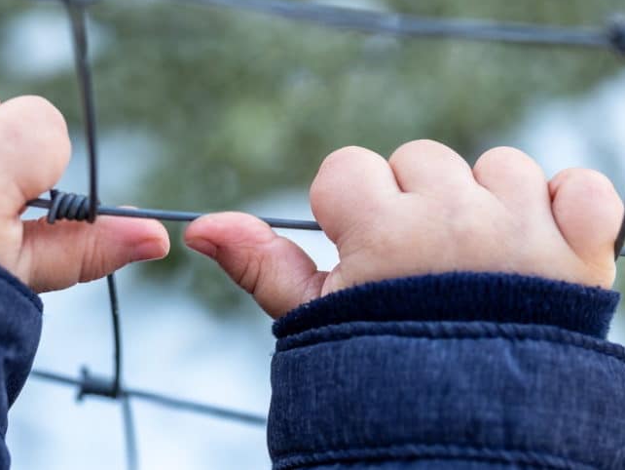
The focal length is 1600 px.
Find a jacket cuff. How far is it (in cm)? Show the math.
Location: (461, 302)
Endpoints: (274, 327), (617, 299)
Apparent size = √((617 - 274)² + (327 - 299)²) = 344 px
Physical size ≈ 6.3 cm
Distance from the camera = focal length × physical size / apparent size = 1600 × 6.3 / 344 = 29.3 cm
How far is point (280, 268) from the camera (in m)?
0.317
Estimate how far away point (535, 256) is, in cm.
29.6
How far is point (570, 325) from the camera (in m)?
0.294
